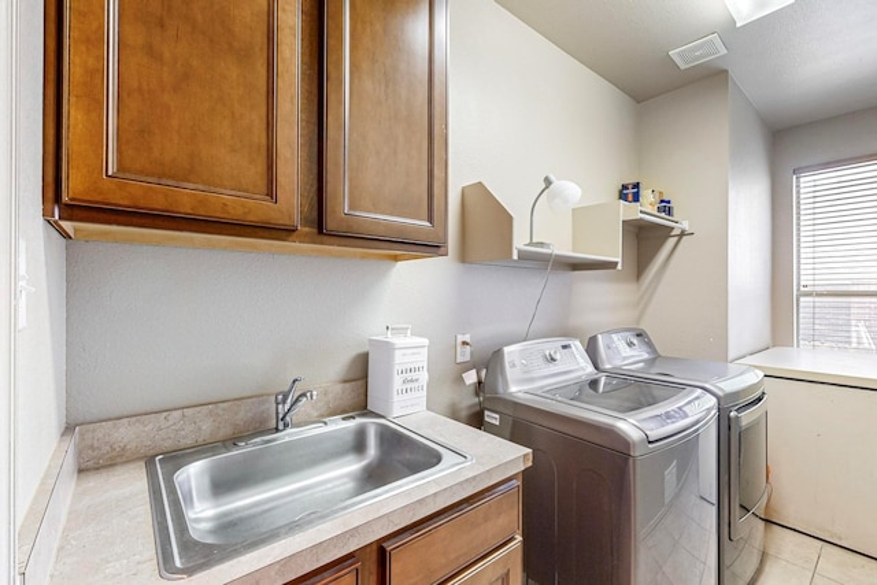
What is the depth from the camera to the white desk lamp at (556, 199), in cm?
169.2
